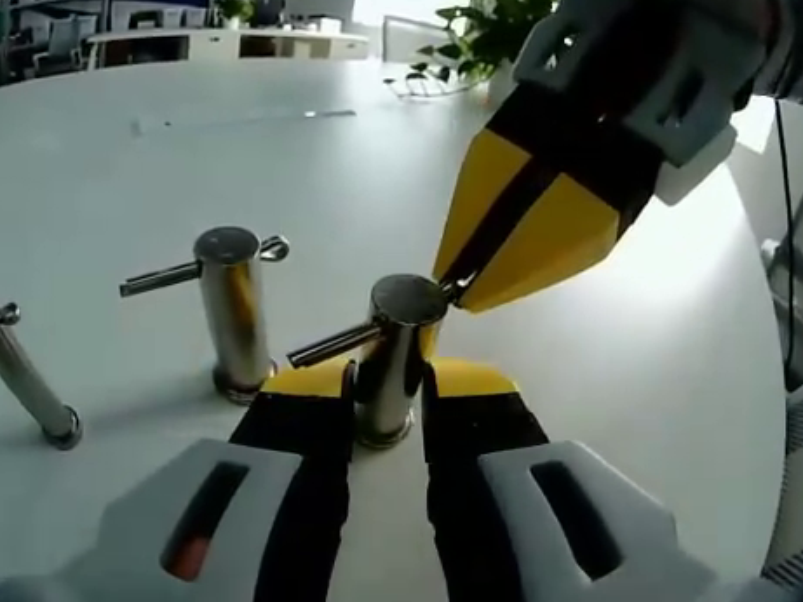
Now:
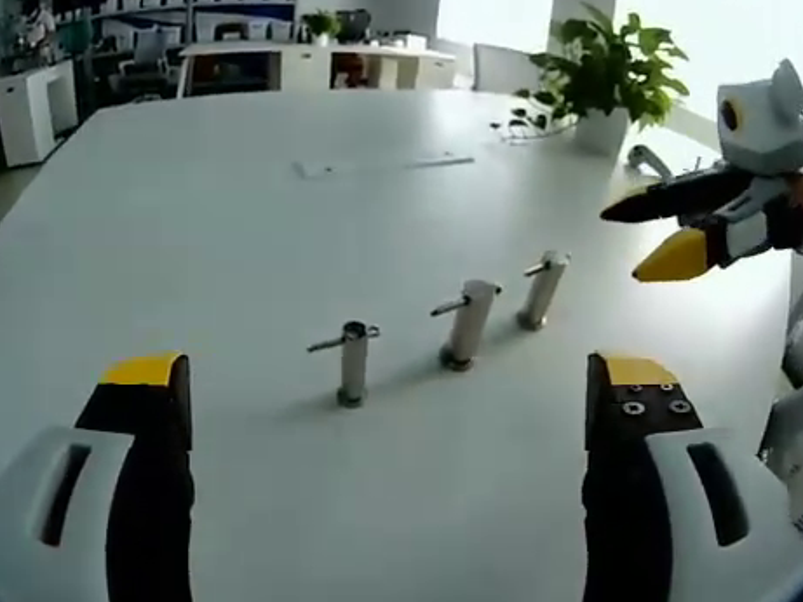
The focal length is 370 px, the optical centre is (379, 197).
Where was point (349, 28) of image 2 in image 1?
[262, 12]
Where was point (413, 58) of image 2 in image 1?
[325, 40]
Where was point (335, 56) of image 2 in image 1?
[244, 39]
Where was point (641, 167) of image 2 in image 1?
hidden
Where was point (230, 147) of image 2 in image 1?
[79, 112]
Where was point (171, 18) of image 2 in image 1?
[88, 7]
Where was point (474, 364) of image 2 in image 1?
hidden
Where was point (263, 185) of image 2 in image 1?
[88, 145]
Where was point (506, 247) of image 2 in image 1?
[372, 206]
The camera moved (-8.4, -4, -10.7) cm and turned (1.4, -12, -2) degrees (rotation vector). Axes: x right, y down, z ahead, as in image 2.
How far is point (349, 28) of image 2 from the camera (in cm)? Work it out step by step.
Same point in image 1: (262, 12)
Lens distortion: too large to triangulate
Estimated depth ≈ 342.0 cm
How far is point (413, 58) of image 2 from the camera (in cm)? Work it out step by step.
Same point in image 1: (325, 40)
Lens distortion: too large to triangulate
Estimated depth ≈ 312.9 cm
